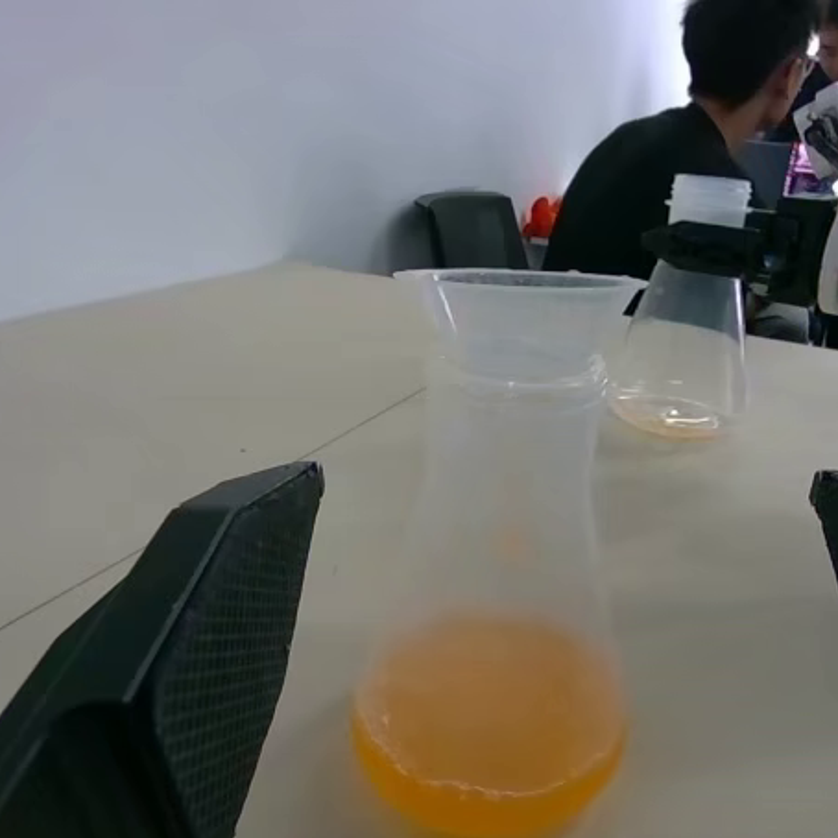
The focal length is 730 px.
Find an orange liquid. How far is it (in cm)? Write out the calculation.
Location: (515, 766)
Edges: (353, 726), (622, 726)
Span in pixels = 622 - 353 = 269 px
True span ≈ 8.2 cm
Depth = focal length × true span / span in pixels = 730 × 8.2 / 269 = 22.3 cm
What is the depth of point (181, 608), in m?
0.063
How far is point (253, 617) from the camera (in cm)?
7.4
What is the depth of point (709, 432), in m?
0.474
